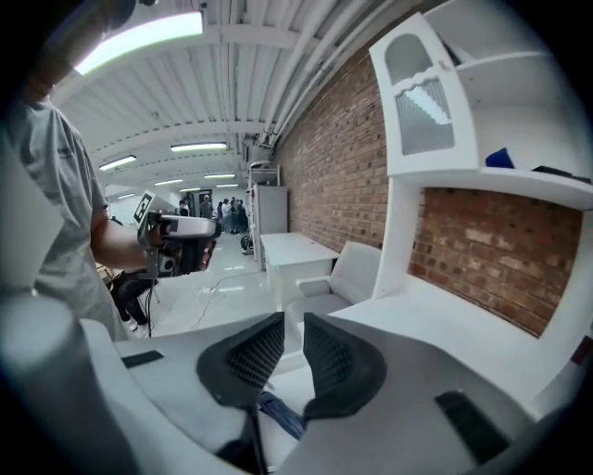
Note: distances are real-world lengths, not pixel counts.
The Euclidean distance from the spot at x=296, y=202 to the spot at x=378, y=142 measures 1.53 m.
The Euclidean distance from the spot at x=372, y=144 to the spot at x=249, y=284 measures 2.21 m.
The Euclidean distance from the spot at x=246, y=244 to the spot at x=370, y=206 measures 3.03 m.
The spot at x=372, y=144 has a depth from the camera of 0.74 m.
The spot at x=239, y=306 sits 1.57 m from the camera.
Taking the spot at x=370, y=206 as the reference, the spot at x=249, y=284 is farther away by 1.18 m.
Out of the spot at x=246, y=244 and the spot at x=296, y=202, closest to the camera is the spot at x=296, y=202.
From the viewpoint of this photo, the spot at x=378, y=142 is 0.70 m away.
